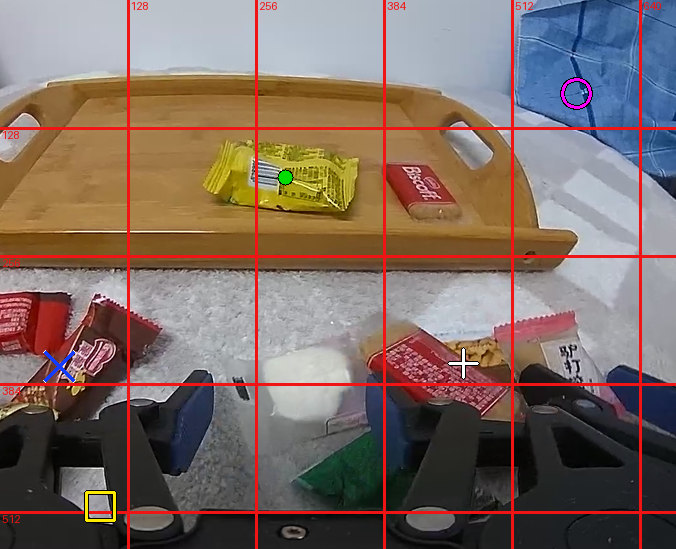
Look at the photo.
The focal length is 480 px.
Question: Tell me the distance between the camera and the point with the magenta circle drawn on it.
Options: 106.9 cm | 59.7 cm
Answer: 59.7 cm

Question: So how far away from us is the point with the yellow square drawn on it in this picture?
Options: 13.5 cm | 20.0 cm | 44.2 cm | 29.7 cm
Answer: 13.5 cm

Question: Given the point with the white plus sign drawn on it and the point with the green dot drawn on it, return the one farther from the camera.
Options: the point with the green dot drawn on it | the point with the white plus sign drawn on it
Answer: the point with the green dot drawn on it

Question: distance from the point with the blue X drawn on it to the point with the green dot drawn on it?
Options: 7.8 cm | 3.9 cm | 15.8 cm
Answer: 15.8 cm

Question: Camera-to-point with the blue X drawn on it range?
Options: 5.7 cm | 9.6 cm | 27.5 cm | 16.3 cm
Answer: 16.3 cm

